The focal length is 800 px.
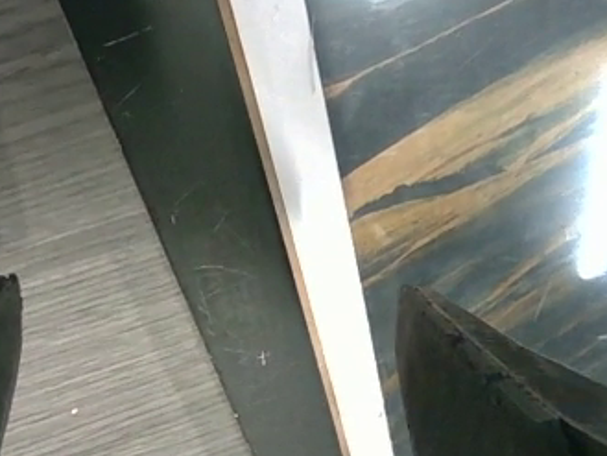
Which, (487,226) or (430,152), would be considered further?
(487,226)

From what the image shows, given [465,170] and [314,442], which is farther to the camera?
[314,442]

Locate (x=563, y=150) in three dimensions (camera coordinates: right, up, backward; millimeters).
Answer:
(58, 18, -186)

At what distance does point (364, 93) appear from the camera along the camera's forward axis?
0.155 meters

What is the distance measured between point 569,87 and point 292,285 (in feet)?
0.238

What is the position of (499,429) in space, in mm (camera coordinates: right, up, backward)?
(23, -24, -98)

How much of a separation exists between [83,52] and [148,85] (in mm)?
13

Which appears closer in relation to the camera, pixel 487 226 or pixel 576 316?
pixel 487 226

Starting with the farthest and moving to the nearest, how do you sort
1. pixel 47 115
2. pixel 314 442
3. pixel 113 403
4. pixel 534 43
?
1. pixel 314 442
2. pixel 113 403
3. pixel 534 43
4. pixel 47 115

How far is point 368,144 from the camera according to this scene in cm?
16.4

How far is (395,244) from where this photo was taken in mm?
186

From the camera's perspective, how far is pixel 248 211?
162 mm

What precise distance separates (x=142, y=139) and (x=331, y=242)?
0.052 metres

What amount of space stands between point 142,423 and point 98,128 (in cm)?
9.0

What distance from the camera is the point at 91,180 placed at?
0.148 meters

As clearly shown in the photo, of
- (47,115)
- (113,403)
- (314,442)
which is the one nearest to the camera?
(47,115)

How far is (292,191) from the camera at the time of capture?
0.536ft

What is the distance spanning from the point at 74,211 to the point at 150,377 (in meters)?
0.056

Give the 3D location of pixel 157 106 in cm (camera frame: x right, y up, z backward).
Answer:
(-2.6, 2.2, -14.1)

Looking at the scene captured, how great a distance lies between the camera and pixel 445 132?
0.169m

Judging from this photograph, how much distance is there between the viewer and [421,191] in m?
0.178

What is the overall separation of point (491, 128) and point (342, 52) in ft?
0.142

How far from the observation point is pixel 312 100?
0.497ft
